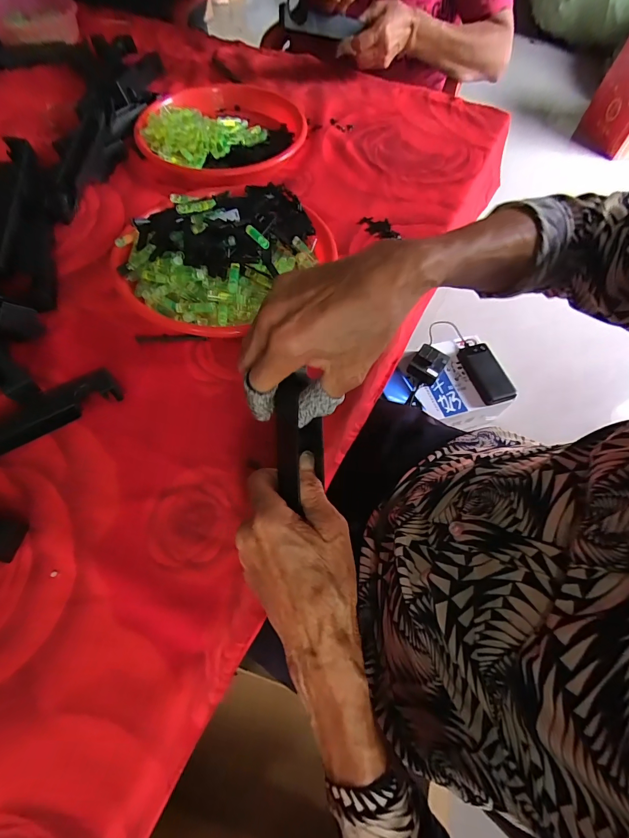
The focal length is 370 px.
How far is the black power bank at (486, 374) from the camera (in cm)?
85.4
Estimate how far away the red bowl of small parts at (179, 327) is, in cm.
43.3
